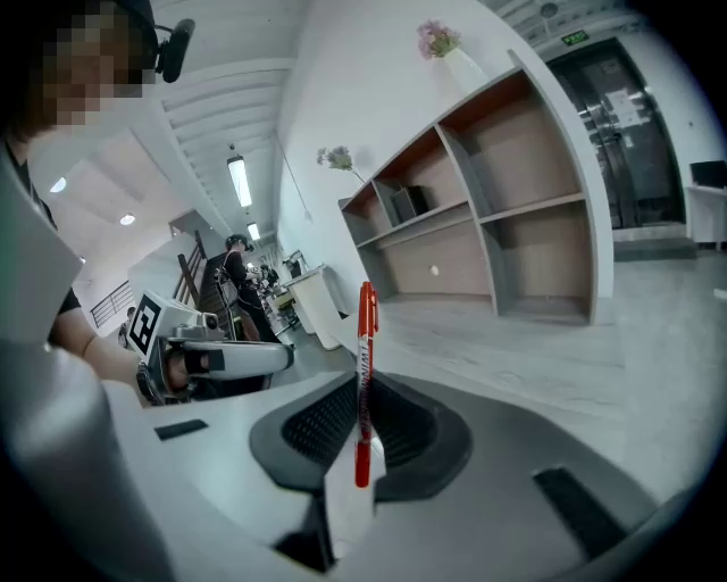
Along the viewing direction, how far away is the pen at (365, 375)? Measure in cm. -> 9.2cm
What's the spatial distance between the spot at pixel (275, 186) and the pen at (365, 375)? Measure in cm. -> 238.6cm
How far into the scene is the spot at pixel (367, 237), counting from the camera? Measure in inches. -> 25.3in
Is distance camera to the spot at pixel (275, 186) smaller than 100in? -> yes
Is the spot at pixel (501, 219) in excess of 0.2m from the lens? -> yes
